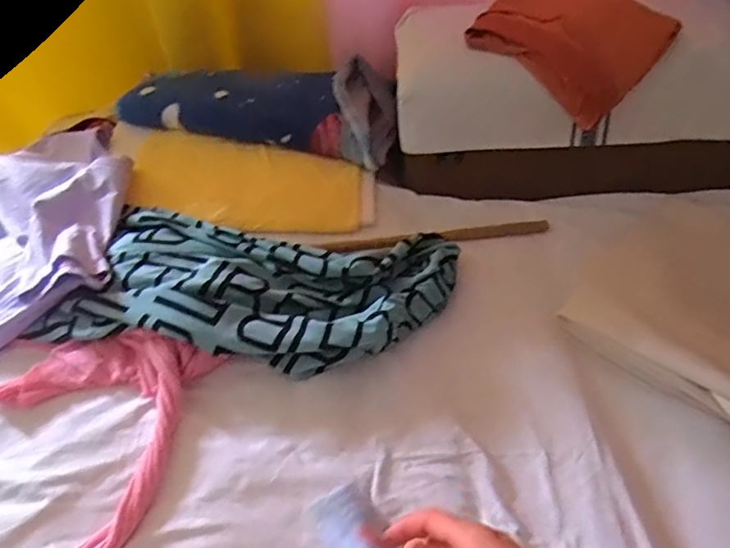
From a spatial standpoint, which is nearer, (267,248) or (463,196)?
(267,248)

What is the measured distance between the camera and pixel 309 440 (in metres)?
0.578

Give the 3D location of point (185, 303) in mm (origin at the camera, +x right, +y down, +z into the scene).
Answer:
(-194, 32, 600)

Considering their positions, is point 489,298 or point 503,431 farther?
point 489,298

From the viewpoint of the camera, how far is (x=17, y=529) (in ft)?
1.651

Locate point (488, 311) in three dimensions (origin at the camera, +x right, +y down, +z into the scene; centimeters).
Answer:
(15.1, 4.6, 67.7)

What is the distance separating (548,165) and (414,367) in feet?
1.247

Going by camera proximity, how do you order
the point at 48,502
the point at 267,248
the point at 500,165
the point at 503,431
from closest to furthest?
the point at 48,502 < the point at 503,431 < the point at 267,248 < the point at 500,165

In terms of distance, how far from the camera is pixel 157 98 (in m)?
0.840

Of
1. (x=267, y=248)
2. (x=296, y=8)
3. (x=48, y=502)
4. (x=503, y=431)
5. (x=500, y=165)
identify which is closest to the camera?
(x=48, y=502)

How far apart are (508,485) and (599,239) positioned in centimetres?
35.9

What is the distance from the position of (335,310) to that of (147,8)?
0.647 metres

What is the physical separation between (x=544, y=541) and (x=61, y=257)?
58.1 centimetres

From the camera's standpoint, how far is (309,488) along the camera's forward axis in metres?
0.535

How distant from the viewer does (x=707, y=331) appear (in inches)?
24.52

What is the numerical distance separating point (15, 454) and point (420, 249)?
498 mm

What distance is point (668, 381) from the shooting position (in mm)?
613

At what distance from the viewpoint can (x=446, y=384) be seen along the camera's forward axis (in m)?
0.633

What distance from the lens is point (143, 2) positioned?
36.30 inches

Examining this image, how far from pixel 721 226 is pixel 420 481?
56.0 cm

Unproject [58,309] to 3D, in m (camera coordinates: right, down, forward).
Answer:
(-0.352, 0.041, 0.638)

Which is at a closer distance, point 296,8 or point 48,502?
point 48,502

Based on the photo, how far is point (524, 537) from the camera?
1.714 feet
